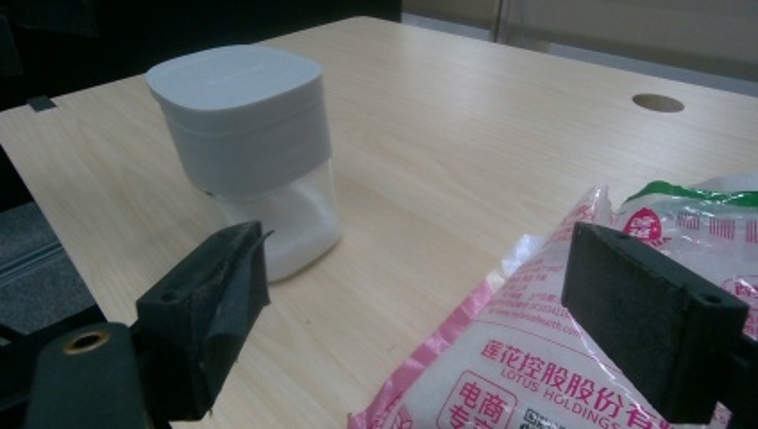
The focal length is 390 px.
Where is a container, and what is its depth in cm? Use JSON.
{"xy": [238, 93], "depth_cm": 17.2}
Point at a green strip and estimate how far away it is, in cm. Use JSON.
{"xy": [742, 199], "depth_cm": 19.2}
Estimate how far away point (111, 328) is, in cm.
6.0
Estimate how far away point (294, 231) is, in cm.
22.7
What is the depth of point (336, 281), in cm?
23.6
